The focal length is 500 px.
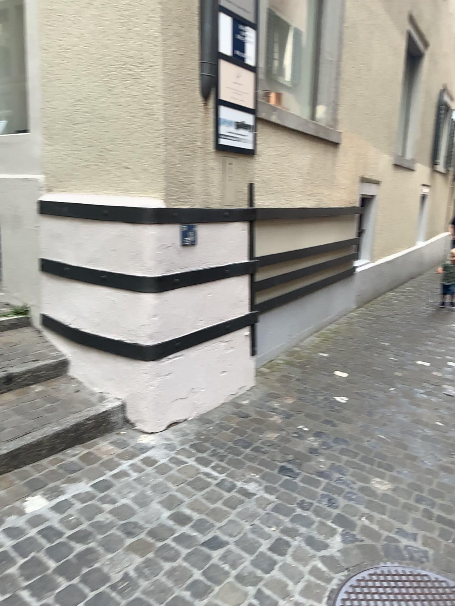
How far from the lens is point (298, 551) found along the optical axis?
1.97 m

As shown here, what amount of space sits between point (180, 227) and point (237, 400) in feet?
4.10

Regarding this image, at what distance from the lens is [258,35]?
3.21 metres

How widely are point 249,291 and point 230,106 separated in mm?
1171

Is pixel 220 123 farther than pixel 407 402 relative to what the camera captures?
No

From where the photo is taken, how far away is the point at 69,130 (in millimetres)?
2961

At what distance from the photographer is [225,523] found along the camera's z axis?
6.82ft

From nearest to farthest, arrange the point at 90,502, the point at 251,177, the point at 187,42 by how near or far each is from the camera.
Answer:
1. the point at 90,502
2. the point at 187,42
3. the point at 251,177

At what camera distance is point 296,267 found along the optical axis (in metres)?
4.57

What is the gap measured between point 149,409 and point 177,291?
659 mm

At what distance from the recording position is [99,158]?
283cm

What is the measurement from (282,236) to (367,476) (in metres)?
2.20

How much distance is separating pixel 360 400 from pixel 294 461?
43.3 inches

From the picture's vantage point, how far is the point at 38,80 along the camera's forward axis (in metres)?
3.07

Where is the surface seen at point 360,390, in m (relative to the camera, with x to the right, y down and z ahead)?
(0.98, 0.69, 3.70)

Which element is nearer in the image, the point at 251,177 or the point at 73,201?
the point at 73,201

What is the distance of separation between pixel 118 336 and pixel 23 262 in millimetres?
1139

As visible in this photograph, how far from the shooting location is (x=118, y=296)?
2.65 meters

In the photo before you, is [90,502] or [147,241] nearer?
[90,502]

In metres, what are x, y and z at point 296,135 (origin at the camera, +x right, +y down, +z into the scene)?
(0.58, -1.36, 4.22)

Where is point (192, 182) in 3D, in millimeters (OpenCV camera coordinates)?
(-191, -629, 2770)

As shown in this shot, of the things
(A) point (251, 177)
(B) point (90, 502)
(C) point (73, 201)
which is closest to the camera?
(B) point (90, 502)

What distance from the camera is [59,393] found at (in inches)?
107
